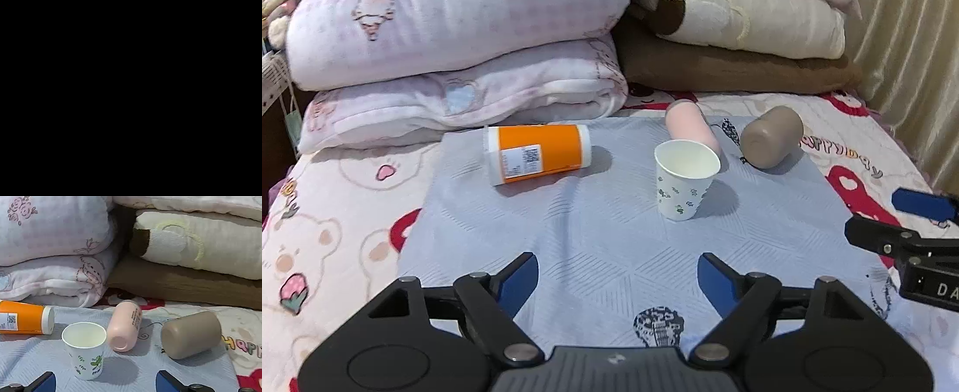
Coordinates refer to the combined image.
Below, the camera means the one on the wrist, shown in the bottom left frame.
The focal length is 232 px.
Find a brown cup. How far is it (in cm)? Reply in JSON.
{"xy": [191, 334], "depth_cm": 39.1}
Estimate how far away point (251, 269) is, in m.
0.53
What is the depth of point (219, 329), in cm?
40.4
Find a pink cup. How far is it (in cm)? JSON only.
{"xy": [125, 329], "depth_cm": 42.5}
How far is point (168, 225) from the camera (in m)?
0.54
